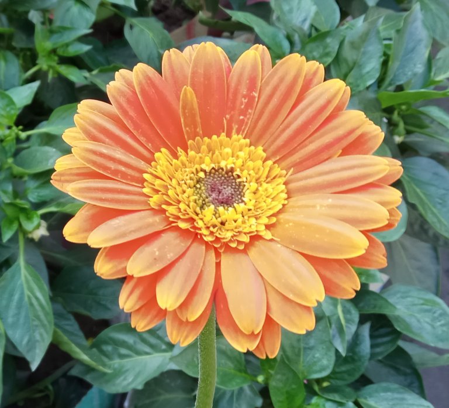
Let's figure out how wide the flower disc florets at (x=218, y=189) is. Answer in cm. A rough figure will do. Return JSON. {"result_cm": 5}
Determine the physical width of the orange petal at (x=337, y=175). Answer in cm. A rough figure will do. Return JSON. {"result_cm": 1}
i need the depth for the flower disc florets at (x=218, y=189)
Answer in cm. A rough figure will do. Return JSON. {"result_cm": 24}
